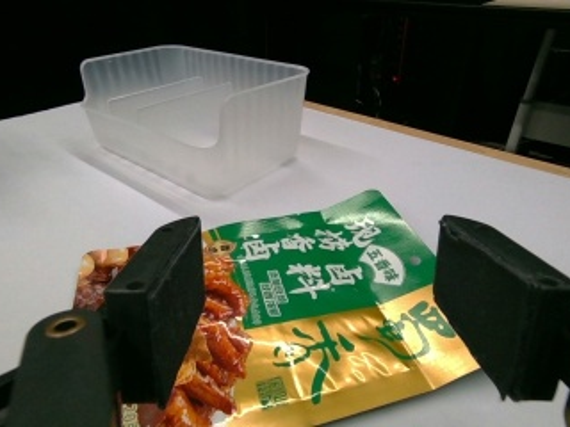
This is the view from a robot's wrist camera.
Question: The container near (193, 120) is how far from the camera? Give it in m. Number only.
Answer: 0.442

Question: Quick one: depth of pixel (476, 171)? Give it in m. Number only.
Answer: 0.394

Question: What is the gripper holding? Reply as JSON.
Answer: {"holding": null}

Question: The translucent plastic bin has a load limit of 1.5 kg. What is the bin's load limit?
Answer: 1.5 kg

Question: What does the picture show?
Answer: A black gripper is over a green and gold food packet on a white table, with a translucent plastic bin behind it.

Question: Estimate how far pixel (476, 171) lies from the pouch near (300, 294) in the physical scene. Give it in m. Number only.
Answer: 0.261

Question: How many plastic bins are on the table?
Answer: There is one plastic bin on the table.

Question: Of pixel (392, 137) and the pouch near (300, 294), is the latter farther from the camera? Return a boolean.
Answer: false

